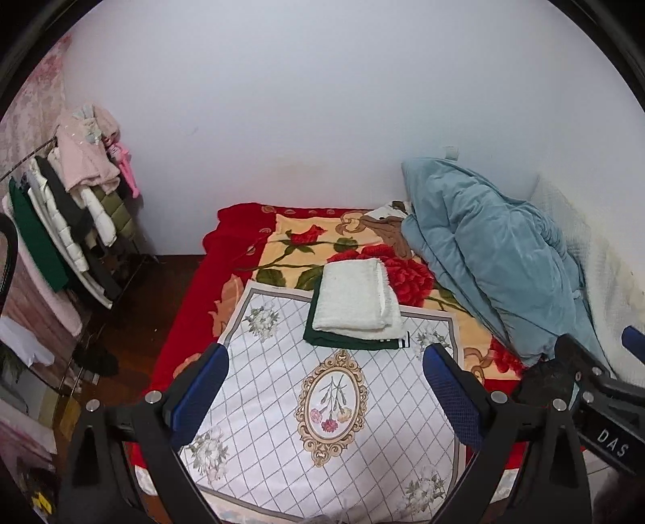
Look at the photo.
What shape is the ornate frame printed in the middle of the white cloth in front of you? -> Oval
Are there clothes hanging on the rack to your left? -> Yes, there are.
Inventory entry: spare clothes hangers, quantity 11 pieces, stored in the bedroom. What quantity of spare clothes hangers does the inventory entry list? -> 11 pieces
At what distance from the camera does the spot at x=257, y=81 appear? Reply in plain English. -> That's 83.8 cm.
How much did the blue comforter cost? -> Can't tell from the photo.
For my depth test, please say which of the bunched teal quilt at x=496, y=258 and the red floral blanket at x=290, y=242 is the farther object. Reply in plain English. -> The farther one is the red floral blanket.
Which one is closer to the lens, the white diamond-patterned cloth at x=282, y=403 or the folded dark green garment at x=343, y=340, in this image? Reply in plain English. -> The nearer one is the white diamond-patterned cloth.
